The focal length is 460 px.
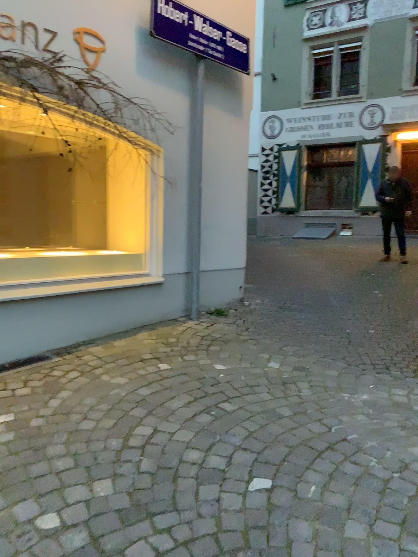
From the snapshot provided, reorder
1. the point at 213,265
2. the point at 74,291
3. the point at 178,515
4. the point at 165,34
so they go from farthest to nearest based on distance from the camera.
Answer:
the point at 213,265, the point at 165,34, the point at 74,291, the point at 178,515

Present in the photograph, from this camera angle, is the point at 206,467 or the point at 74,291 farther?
the point at 74,291

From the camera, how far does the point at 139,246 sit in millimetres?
4371

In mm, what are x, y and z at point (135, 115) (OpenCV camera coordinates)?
(-575, -1236, 3633)

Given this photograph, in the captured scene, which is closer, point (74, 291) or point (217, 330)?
point (74, 291)

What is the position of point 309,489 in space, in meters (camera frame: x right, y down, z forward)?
(0.41, 0.89, 1.89)

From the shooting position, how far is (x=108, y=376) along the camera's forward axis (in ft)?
9.59

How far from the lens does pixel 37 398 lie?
2.57 metres

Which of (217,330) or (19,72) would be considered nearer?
(19,72)

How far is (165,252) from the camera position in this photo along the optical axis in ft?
13.9

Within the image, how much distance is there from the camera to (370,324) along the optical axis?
441 centimetres

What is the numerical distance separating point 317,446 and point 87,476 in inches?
42.3

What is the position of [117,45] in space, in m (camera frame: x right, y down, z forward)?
(-0.70, -1.75, 3.56)

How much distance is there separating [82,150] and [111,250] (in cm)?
118

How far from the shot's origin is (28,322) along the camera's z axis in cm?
323

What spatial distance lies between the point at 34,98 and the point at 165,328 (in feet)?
6.66

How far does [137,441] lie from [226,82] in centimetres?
371

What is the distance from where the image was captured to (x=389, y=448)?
2.22 metres

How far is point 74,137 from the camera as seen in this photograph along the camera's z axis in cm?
330

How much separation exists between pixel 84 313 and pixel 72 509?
1981 mm

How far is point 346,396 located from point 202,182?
97.5 inches

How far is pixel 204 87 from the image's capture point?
14.4ft

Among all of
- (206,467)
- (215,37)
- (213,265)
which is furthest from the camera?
(213,265)
